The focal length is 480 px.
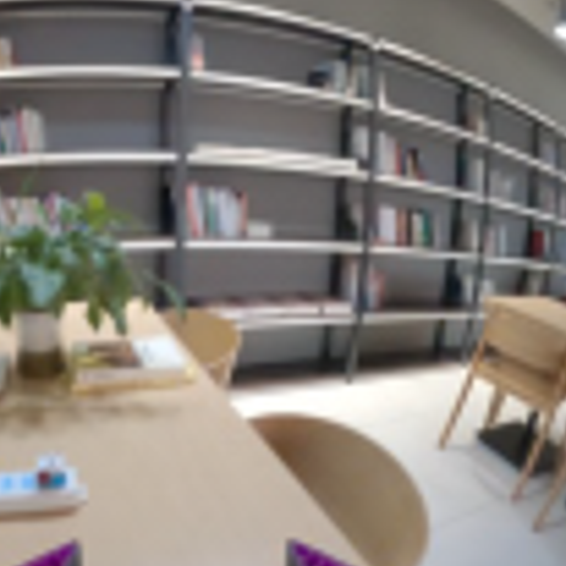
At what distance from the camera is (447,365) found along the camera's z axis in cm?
330.2

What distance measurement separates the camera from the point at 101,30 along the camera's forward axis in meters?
2.08

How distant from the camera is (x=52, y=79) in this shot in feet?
6.45

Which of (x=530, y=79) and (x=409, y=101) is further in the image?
(x=530, y=79)

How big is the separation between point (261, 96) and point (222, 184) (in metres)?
0.54

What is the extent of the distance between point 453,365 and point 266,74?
7.533 ft

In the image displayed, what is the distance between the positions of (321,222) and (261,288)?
0.54 m

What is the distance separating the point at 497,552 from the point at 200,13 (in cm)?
270.3

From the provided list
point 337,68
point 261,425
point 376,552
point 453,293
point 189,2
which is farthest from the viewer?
point 453,293

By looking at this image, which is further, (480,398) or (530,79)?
(530,79)

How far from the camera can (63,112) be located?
209.8 centimetres

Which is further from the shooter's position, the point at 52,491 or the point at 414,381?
the point at 414,381

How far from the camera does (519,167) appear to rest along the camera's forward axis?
3.57 m

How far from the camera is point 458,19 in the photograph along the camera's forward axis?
3.04 metres

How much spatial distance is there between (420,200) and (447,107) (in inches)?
29.03

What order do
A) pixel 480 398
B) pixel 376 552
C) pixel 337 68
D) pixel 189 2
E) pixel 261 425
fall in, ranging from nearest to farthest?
pixel 376 552
pixel 261 425
pixel 189 2
pixel 337 68
pixel 480 398

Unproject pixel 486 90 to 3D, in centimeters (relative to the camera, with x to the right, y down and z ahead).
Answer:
(146.0, -135.5, 290.1)

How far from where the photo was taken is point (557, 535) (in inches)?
60.04

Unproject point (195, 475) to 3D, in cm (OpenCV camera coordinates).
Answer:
(-11.1, 25.3, 59.2)

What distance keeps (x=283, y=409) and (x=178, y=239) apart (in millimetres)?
1007

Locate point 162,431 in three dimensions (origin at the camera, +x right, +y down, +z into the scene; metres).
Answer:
(-0.180, 0.224, 0.690)

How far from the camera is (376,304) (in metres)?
2.99

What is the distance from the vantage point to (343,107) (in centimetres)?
270.4
